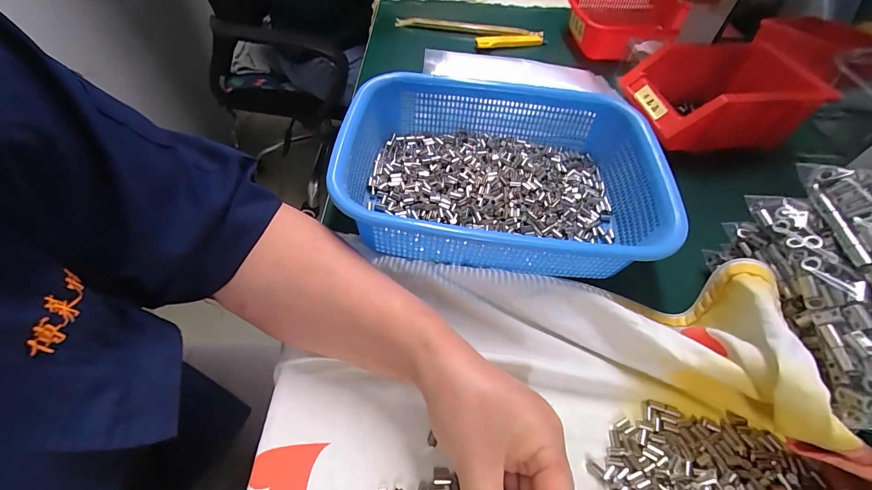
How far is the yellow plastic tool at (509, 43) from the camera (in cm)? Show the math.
Edge pixels: (475, 43), (543, 40)
True span parallel to the image plane ≈ 10.8 cm
Span in the image = √((543 - 475)² + (43 - 40)²) = 68 px
Focal length ≈ 370 px
Distance from the camera = focal length · true span / span in the image = 370 · 10.8 / 68 = 58.8 cm
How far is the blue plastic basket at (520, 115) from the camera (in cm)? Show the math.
Edge pixels: (327, 171), (686, 212)
True span parallel to the image plane ≈ 34.6 cm
Span in the image = √((686 - 327)² + (212 - 171)²) = 361 px
Distance from the camera = focal length · true span / span in the image = 370 · 34.6 / 361 = 35.5 cm
